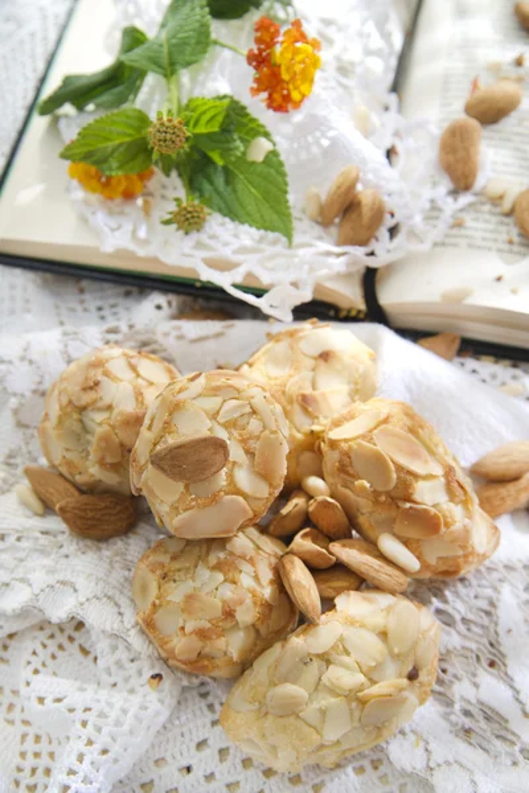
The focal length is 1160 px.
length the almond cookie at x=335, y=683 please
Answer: 5.9 cm
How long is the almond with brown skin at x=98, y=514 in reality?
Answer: 2.3 cm
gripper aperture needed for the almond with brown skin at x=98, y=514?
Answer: 1.3 cm
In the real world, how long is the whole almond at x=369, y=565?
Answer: 2.3 cm
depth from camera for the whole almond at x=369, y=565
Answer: 30.6 cm
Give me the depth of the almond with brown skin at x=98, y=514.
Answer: 33.5 cm
